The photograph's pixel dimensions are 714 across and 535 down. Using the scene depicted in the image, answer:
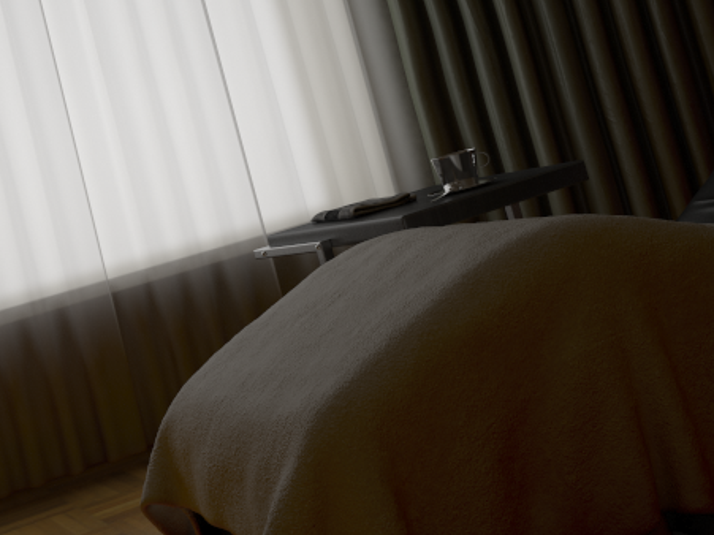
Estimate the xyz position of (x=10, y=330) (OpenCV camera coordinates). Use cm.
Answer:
(-87, 16, 352)

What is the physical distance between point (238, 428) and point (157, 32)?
188cm

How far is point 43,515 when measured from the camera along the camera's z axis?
3.40 m

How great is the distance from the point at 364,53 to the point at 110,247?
36.2 inches

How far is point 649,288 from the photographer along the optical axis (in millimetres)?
2094

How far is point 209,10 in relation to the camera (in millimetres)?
3800

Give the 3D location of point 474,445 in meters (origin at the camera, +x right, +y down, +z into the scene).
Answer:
(0.15, 0.23, 1.96)

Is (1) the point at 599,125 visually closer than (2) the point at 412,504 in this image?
No

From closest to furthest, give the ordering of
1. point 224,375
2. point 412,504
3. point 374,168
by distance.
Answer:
point 412,504 → point 224,375 → point 374,168

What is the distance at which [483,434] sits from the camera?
196 centimetres

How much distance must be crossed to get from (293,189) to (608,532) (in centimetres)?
197

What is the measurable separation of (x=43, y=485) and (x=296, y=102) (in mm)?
1232

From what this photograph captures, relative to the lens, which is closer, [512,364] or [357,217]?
[512,364]

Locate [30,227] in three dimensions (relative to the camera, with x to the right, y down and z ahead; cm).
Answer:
(-83, -10, 356)

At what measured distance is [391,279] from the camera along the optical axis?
2175mm

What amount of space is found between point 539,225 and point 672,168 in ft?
5.91

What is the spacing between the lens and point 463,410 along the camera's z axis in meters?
1.95

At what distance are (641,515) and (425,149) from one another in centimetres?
215

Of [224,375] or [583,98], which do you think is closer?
[224,375]

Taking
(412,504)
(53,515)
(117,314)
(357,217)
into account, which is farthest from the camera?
(117,314)

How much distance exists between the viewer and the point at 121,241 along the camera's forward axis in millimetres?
3657

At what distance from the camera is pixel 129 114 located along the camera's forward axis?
12.0ft

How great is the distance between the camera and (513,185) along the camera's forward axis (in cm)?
292
